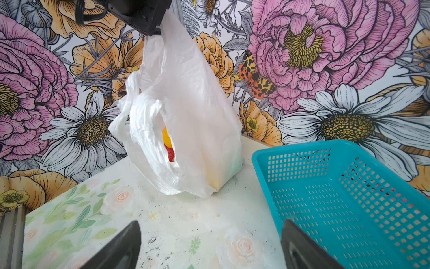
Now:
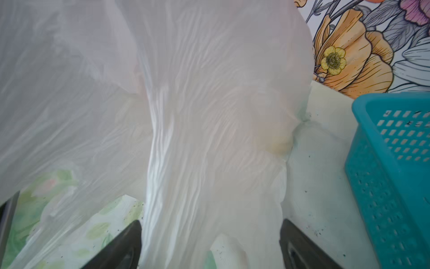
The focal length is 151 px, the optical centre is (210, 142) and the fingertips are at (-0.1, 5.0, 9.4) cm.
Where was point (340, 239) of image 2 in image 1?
[264, 233]
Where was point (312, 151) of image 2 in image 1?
[247, 184]
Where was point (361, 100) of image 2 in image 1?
[255, 154]
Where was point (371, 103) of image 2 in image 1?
[259, 155]
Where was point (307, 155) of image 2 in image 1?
[243, 186]
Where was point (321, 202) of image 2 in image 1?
[253, 214]
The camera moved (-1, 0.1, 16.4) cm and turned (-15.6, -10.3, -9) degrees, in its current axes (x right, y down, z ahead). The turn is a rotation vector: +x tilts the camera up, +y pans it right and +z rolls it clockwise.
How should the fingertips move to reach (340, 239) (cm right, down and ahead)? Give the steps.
Match in image 1: (264, 233)
Lens distortion: small
With the camera's turn undone = (264, 233) rotated by (15.6, 10.3, 9) degrees = (276, 197)
Disparity in x = 276 − 340 = -64 px
Pixels from centre = 276 − 210 = 66 px
Depth = (focal length × move right − pixels from centre × move ahead) / disparity = (151 × (-1) − 66 × 16.4) / (-64) = (-151 − 1082.4) / (-64) = -1233.4 / (-64) = 19.3 cm
Right of the camera ≈ 16.7 cm
Down from the camera ≈ 11.6 cm
From the fingertips = (right, down, depth) − fingertips = (16.7, 11.6, 19.3) − (-0.1, 5.0, 9.4) = (16.8, 6.6, 9.9) cm
Between the fingers? no
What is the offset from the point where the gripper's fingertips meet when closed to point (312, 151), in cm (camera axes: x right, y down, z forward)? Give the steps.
Match in image 1: (247, 184)
Lens distortion: small
With the camera's turn undone = (247, 184) rotated by (15.6, 10.3, 9) degrees = (271, 151)
Disparity in x = 271 − 312 = -41 px
Pixels from centre = 271 − 210 = 61 px
Depth = (focal length × move right − pixels from centre × move ahead) / disparity = (151 × (-1) − 61 × 16.4) / (-41) = (-151 − 1000.4) / (-41) = -1151.4 / (-41) = 28.1 cm
Right of the camera ≈ 19.2 cm
Down from the camera ≈ 1.6 cm
From the fingertips = (right, down, depth) − fingertips = (19.2, 1.6, 28.1) − (-0.1, 5.0, 9.4) = (19.3, -3.4, 18.7) cm
Between the fingers? no
